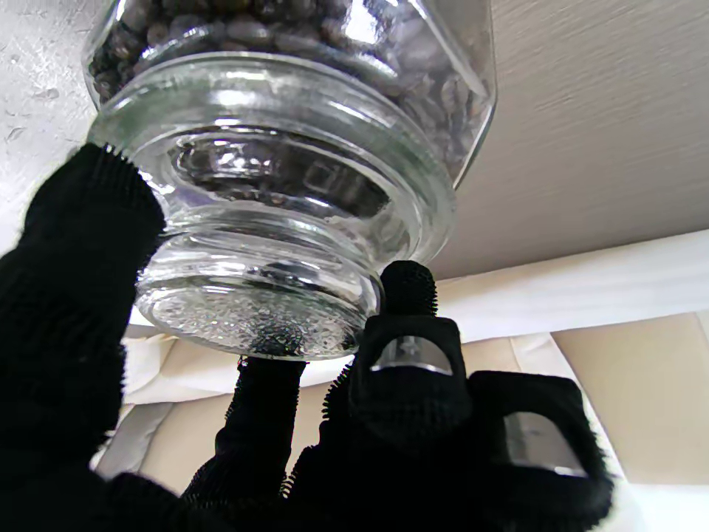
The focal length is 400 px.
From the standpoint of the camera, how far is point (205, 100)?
8.9 cm

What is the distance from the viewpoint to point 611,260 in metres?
0.346

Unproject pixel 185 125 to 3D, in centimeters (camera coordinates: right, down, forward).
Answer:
(-4.0, -3.3, 9.2)

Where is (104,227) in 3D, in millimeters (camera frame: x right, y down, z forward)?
(-42, -6, 64)

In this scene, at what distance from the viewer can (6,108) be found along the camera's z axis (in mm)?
273

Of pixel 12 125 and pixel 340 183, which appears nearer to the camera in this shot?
pixel 340 183

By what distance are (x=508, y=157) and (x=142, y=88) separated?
0.254 meters

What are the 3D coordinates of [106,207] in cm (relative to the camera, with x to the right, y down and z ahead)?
(-4.3, -1.0, 6.7)

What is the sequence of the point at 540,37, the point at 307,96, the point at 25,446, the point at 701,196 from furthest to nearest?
the point at 701,196 > the point at 540,37 > the point at 307,96 > the point at 25,446

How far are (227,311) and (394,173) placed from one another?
5.7cm

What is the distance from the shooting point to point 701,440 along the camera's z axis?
0.836 ft

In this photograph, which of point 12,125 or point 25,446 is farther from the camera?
point 12,125

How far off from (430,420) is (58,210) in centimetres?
7.1

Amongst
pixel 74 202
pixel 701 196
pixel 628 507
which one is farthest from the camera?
pixel 701 196

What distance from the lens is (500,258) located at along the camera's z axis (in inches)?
16.25

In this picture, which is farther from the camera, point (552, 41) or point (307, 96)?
point (552, 41)

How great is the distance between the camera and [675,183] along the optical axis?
29.8 cm

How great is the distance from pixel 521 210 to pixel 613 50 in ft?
0.454

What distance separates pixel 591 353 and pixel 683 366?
53 mm

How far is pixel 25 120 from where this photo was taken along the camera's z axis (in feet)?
0.926

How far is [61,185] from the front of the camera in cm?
6.6

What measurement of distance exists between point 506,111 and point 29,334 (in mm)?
268

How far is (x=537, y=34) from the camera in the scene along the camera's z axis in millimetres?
215
